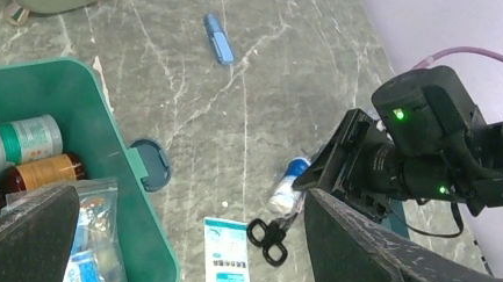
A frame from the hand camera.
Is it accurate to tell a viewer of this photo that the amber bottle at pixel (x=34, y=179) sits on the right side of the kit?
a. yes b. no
b
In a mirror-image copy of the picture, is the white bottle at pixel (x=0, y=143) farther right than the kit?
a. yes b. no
a
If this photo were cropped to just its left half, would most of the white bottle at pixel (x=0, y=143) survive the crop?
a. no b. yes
b
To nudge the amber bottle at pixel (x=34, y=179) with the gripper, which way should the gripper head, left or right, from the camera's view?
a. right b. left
b
